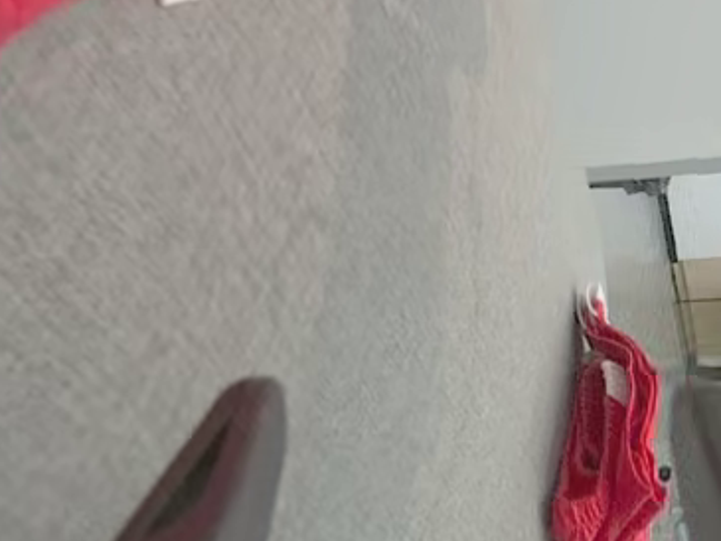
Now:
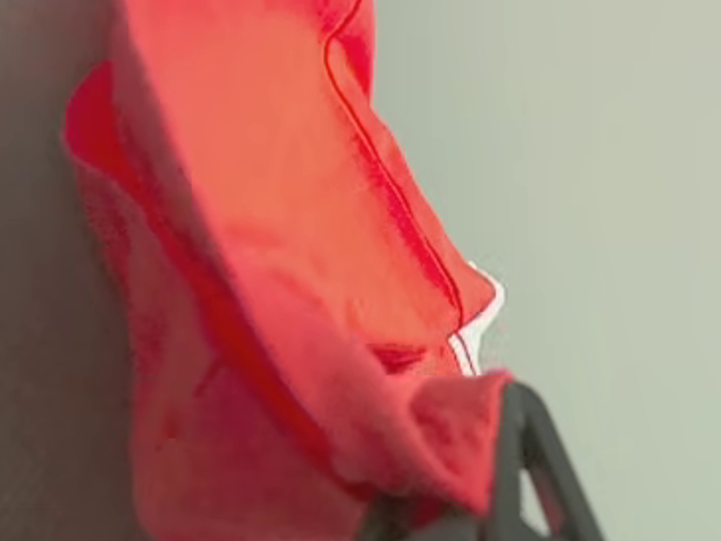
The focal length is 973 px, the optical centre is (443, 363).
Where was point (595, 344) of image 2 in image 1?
out of view
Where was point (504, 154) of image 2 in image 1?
out of view
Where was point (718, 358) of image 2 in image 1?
out of view
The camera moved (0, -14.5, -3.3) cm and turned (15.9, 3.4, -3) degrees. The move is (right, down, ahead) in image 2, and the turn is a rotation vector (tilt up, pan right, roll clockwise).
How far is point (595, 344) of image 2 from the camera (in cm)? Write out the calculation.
Same point in image 1: out of view, so can't triangulate
Estimated depth ≈ 83.8 cm
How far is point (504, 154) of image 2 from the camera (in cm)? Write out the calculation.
Same point in image 1: out of view, so can't triangulate
Estimated depth ≈ 73.5 cm
